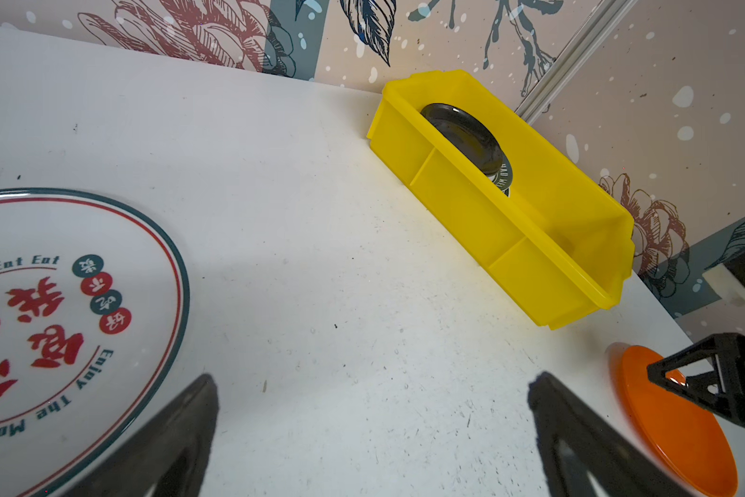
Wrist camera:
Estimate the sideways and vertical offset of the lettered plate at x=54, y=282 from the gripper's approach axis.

Left: 0.228 m / down: 0.062 m.

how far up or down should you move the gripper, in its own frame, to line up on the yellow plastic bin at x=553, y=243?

Down: 0.105 m.

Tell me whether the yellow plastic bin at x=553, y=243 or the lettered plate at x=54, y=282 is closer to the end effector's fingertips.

The lettered plate.

